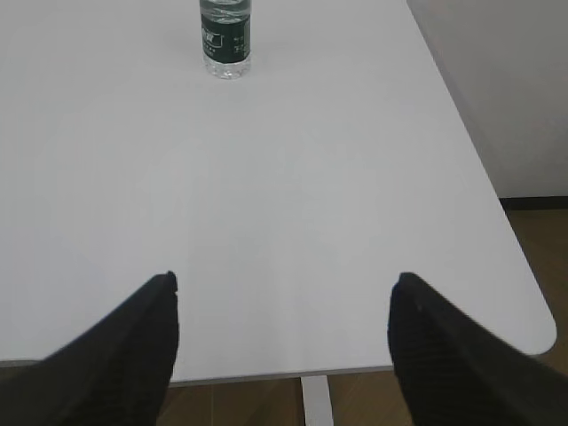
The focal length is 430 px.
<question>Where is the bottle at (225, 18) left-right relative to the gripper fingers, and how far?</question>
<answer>The left/right gap between the gripper fingers and the bottle at (225, 18) measures 5.4cm to the left.</answer>
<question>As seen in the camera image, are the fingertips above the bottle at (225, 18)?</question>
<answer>No.</answer>
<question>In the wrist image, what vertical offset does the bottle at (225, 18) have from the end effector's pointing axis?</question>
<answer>Viewed through the wrist-mounted camera, the bottle at (225, 18) is displaced vertically from the gripper's boresight by 5.3cm up.</answer>
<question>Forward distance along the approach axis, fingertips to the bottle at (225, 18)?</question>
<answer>The remaining forward travel before the fingers are even with the bottle at (225, 18) is 43.3cm.</answer>
